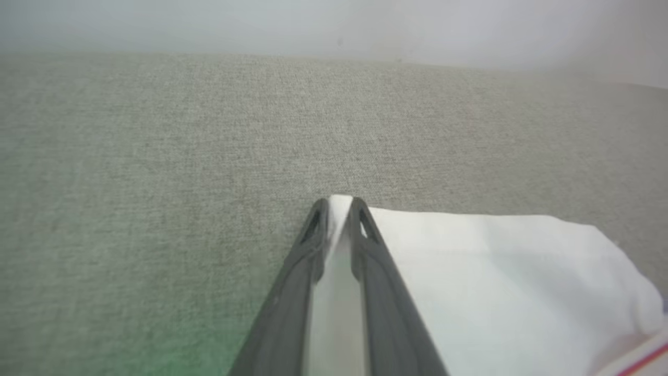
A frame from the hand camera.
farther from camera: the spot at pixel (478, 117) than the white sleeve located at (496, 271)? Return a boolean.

True

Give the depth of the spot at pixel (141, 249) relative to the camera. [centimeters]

Approximately 8.7 cm.

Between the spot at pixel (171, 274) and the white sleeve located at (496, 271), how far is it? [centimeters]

Approximately 13.3 cm.

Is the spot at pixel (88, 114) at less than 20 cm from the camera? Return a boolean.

True

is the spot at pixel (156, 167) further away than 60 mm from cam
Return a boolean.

True

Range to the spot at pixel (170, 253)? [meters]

The depth is 0.089 m.

